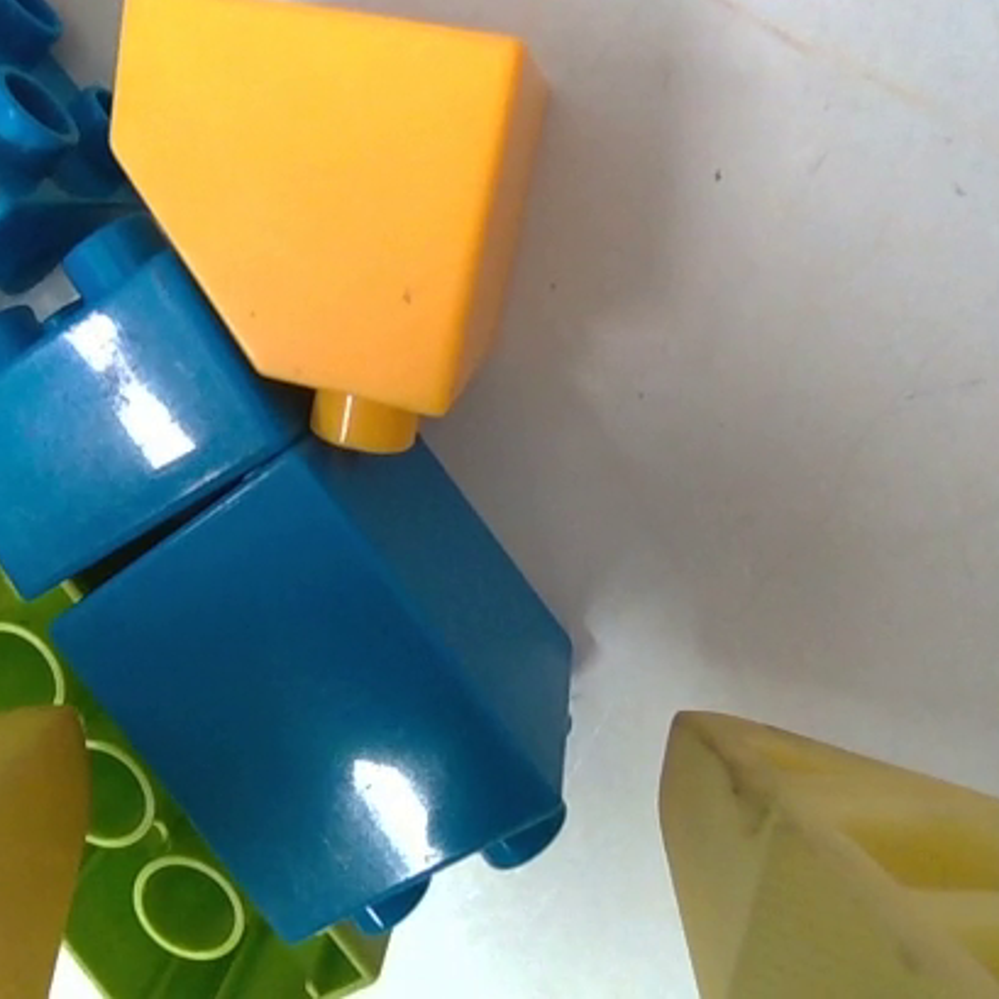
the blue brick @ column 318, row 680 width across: 0.042 metres
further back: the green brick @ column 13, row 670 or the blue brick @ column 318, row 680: the green brick
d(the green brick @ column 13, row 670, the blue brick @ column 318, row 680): 0.042 metres
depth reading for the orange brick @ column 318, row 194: 0.074 metres
